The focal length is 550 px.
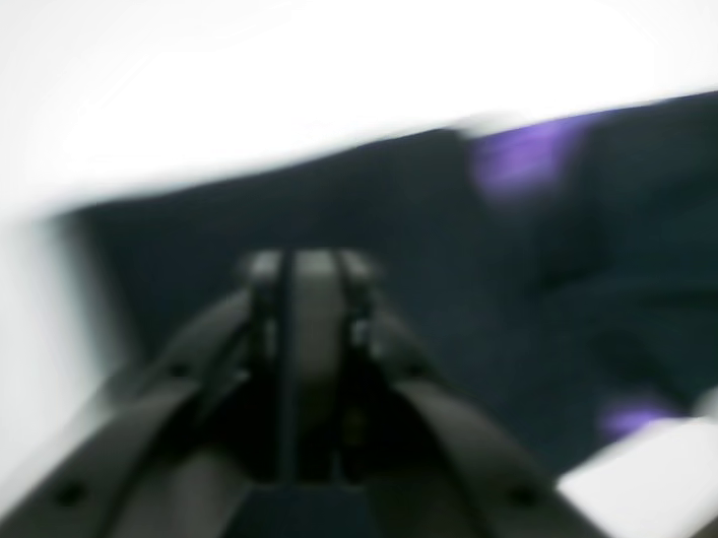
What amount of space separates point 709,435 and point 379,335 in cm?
37.1

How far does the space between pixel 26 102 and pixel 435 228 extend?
0.176 meters

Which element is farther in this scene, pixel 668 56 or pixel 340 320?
pixel 668 56

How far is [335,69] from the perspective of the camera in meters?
0.238

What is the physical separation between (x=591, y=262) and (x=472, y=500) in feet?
0.955

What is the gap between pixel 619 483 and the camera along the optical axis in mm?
329

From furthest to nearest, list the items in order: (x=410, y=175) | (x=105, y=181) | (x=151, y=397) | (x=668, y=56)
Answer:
(x=668, y=56), (x=410, y=175), (x=105, y=181), (x=151, y=397)

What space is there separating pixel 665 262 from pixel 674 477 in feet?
0.438

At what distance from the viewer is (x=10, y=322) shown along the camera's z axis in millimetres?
167

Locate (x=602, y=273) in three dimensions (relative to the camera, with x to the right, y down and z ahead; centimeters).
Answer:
(13.8, 0.3, 33.1)

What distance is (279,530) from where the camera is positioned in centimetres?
21.0

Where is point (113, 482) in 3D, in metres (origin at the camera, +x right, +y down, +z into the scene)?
(-0.029, 0.025, 0.060)

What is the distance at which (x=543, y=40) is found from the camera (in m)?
0.310

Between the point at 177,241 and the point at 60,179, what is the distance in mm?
44

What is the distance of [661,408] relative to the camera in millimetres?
347

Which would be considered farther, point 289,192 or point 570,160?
point 570,160

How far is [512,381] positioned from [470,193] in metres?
0.098

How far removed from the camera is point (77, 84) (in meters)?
0.181

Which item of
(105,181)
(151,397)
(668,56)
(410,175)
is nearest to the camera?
(151,397)

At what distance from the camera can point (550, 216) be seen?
1.019 ft

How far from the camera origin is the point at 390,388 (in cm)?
8.5

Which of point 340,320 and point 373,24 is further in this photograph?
point 373,24

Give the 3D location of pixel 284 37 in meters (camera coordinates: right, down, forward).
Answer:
(-0.031, -0.093, 0.224)
